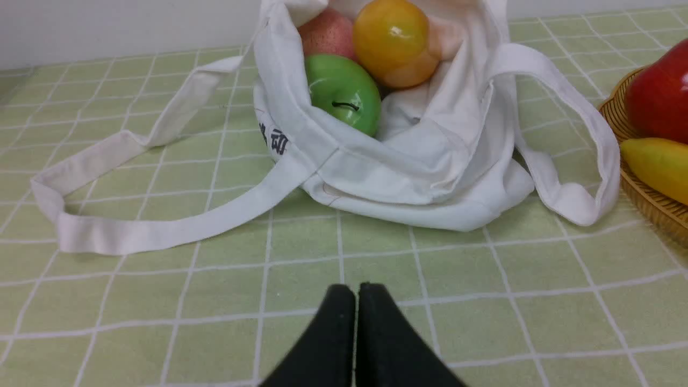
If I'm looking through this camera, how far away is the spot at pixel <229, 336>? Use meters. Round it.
0.27 meters
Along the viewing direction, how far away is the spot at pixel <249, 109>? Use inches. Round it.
18 inches
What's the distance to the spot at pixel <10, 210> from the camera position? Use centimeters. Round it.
37 centimeters
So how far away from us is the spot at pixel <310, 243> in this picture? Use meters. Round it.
0.32 meters
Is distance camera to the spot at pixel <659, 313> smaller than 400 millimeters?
Yes
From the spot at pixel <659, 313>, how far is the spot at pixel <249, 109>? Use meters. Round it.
0.35 meters
